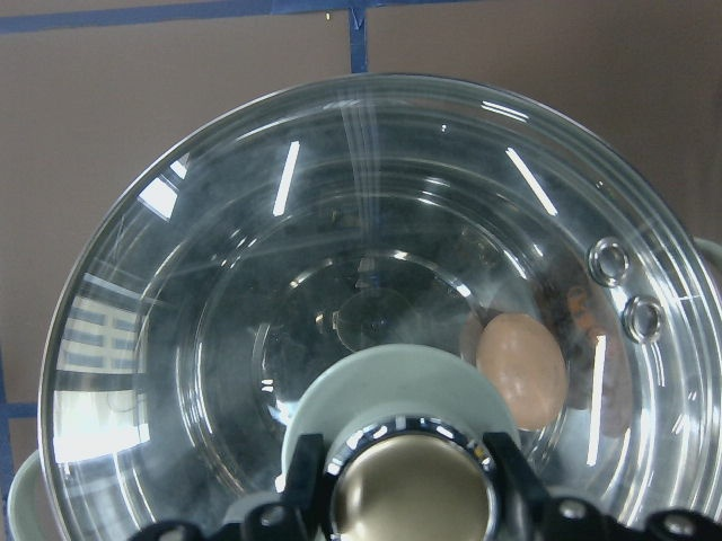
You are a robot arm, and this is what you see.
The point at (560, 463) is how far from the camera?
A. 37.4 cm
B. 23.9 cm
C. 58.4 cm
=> B.
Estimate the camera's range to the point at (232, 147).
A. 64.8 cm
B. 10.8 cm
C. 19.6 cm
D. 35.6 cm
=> C.
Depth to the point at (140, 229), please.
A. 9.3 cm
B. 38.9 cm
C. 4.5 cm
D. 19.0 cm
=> D.
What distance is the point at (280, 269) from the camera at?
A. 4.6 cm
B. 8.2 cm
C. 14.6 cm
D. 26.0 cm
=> D.
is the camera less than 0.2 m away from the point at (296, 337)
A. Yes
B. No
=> B.
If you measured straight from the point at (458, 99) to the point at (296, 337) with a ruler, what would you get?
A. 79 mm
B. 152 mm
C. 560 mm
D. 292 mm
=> B.
